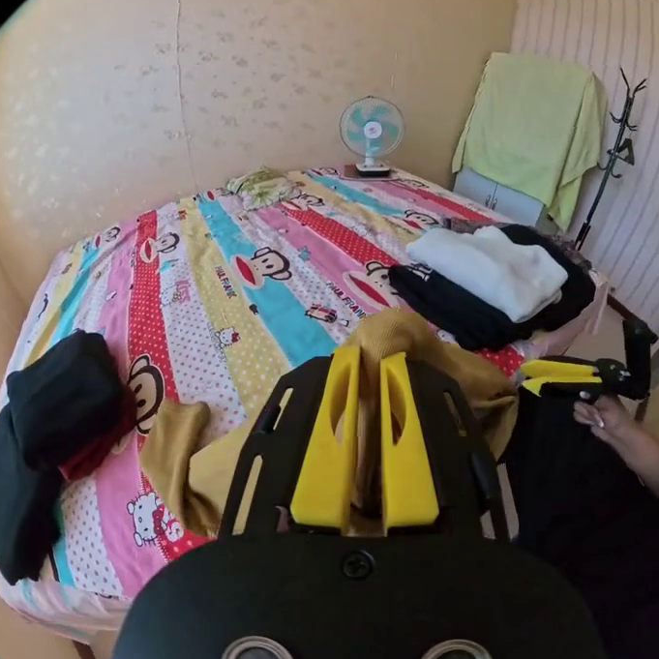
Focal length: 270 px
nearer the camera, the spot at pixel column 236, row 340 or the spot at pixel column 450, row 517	the spot at pixel column 450, row 517
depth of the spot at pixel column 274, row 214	1232 mm
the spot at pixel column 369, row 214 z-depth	1174 mm
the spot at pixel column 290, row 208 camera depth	1268 mm
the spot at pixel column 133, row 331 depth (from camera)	704 mm
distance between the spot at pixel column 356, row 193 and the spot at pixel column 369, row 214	323 mm
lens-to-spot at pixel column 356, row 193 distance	1401 mm
